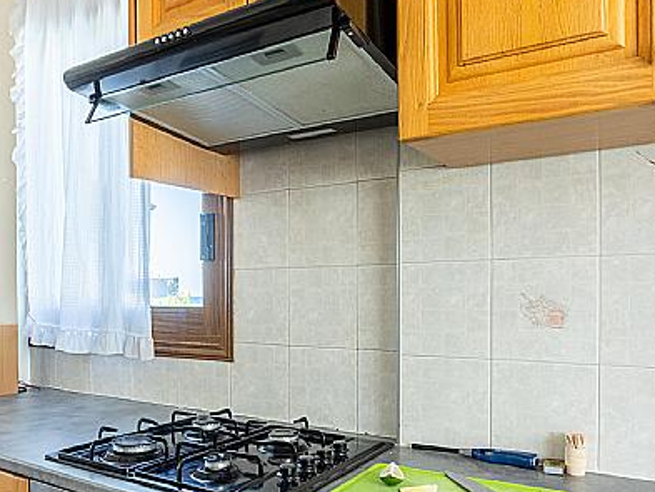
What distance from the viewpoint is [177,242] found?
2022 millimetres

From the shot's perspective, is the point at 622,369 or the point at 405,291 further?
the point at 405,291

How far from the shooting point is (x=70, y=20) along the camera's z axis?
2.10m

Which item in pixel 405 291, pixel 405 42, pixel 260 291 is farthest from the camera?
pixel 260 291

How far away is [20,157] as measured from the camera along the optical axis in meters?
2.25

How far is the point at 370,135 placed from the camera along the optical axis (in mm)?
1633

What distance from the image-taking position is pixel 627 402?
1255 mm

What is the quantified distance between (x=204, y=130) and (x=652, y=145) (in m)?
1.01

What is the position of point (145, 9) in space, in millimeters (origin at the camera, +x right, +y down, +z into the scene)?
(-433, -560, 1576)

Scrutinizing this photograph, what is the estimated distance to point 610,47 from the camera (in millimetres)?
996

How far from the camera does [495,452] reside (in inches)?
52.7

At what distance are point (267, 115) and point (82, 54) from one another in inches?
33.8

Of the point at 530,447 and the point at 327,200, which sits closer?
the point at 530,447

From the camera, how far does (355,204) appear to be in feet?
5.42

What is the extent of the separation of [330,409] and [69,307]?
0.95 metres

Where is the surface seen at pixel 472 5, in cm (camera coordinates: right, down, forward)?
(23, -39, 111)

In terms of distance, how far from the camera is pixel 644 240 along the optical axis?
49.7 inches

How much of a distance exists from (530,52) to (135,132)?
3.38 ft

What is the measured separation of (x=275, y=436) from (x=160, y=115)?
812 millimetres

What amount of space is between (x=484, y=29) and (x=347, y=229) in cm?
68

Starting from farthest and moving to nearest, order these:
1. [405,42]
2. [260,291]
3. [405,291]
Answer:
[260,291] > [405,291] > [405,42]

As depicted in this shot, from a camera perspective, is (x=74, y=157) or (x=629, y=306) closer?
(x=629, y=306)

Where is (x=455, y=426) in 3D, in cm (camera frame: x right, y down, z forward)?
(28, 39, 141)
